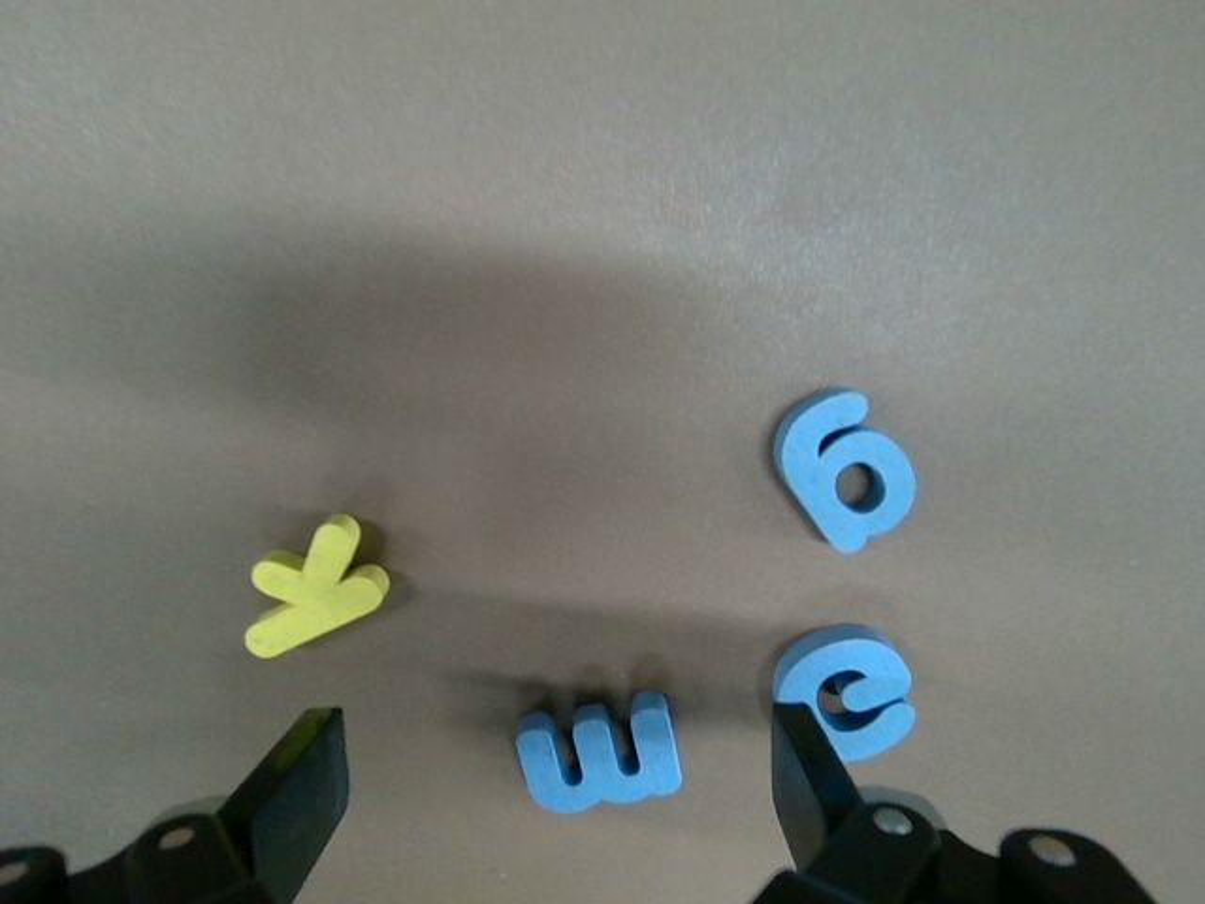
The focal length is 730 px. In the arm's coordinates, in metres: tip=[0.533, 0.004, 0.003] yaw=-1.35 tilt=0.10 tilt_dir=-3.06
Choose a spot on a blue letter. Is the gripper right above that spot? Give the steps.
Blue letter: at (599, 750)
Where the gripper would land: (561, 696)
Gap right in the picture ≈ 0.009 m
Gap up in the picture ≈ -0.010 m
Picture right, in the arm's axes = (cos(yaw), sin(yaw)) = (cos(-1.35), sin(-1.35)) = (0.219, -0.976)
Picture up, in the arm's axes = (-sin(yaw), cos(yaw)) = (0.976, 0.219)
Move = gap right × picture right + gap up × picture up = 0.009 × (0.219, -0.976) + (-0.010) × (0.976, 0.219) = (-0.008, -0.011) m
Target = tip + move = (0.533, 0.004) + (-0.008, -0.011) = (0.525, -0.007) m
Distance to move = √((-0.008)² + (-0.011)²) = 0.014 m
Lined up (within 0.02 m)? 0.014 < 0.02, so yes
